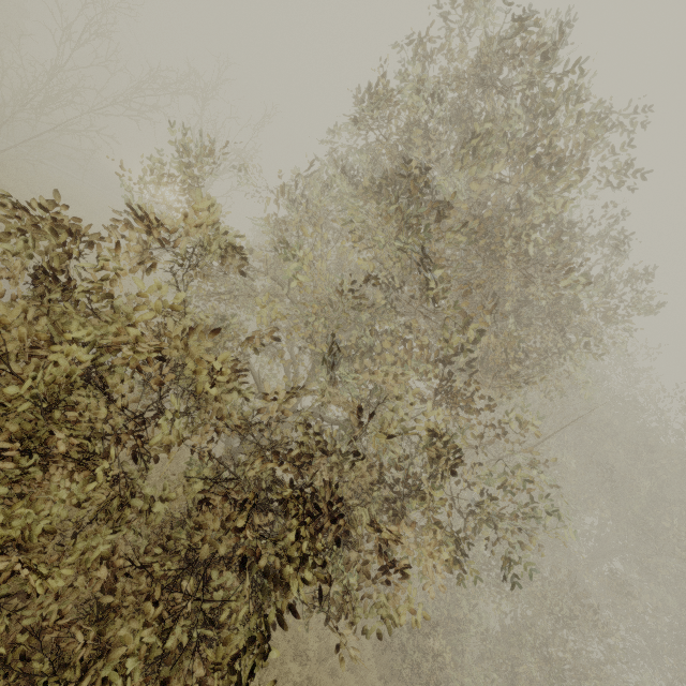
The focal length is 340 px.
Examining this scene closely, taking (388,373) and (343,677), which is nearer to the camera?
(388,373)

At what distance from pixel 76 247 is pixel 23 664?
15.7ft

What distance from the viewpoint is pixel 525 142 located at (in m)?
4.98

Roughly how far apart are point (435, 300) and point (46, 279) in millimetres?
4376

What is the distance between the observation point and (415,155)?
16.2ft

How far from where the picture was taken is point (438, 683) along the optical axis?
34.2 feet

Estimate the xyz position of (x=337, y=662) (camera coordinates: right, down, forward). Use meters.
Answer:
(-0.17, 9.01, 9.66)

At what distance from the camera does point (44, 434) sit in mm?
2984

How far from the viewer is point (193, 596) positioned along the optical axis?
344cm

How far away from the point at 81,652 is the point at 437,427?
4.15 metres

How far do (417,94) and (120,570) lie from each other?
274 inches

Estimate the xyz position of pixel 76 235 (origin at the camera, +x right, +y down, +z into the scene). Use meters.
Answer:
(-2.82, -1.14, 3.62)

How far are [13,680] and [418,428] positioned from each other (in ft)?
16.6

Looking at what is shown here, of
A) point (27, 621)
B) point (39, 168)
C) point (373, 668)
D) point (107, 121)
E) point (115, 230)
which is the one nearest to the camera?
point (115, 230)

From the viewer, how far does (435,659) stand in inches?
408

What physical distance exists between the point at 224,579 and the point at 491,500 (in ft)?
11.2

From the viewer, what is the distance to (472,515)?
5570mm

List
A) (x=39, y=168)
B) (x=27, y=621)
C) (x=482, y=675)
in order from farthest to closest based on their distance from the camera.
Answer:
(x=39, y=168) → (x=482, y=675) → (x=27, y=621)

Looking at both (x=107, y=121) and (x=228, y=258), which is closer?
(x=228, y=258)
